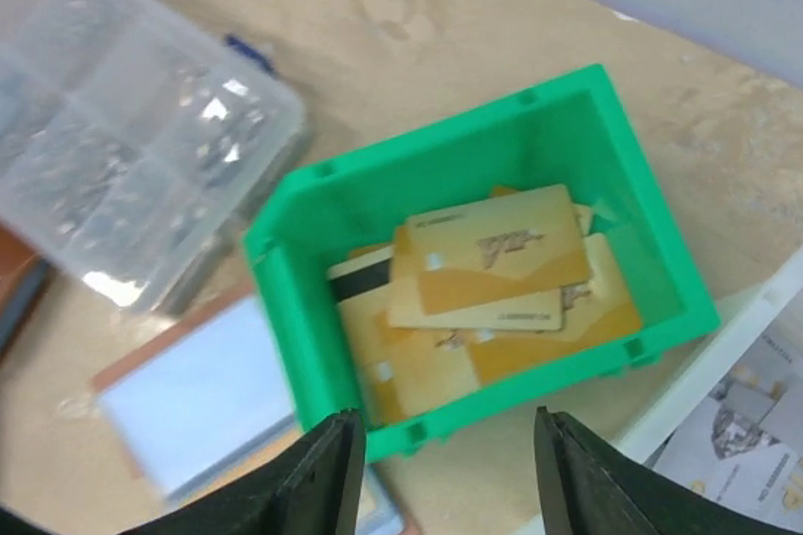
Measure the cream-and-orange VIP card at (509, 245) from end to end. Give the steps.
True size ≈ 8.5 cm
Edge pixels: (416, 266), (580, 231)
Size in the image = sqrt((580 - 416)^2 + (266 - 231)^2) = 168 px
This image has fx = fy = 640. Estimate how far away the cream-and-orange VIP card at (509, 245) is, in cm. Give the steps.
Depth = focal length * true size / size in the image = 640 * 8.5 / 168 = 32.4 cm
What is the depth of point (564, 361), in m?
0.245
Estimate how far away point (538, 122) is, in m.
0.280
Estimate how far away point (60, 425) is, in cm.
32.9
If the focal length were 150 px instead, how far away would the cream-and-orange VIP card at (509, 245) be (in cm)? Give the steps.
Depth = focal length * true size / size in the image = 150 * 8.5 / 168 = 7.6 cm
